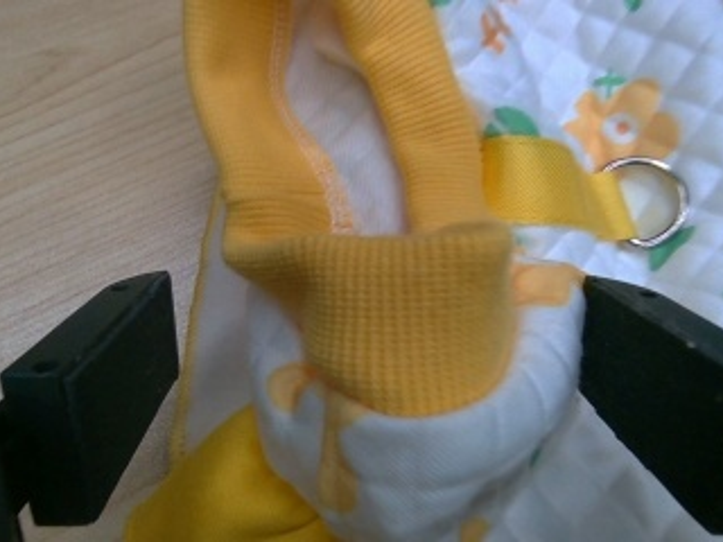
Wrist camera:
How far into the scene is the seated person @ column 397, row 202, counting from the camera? Seated person not found
Point to the garment. column 389, row 337
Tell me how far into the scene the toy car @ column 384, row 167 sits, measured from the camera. No toy car in this image
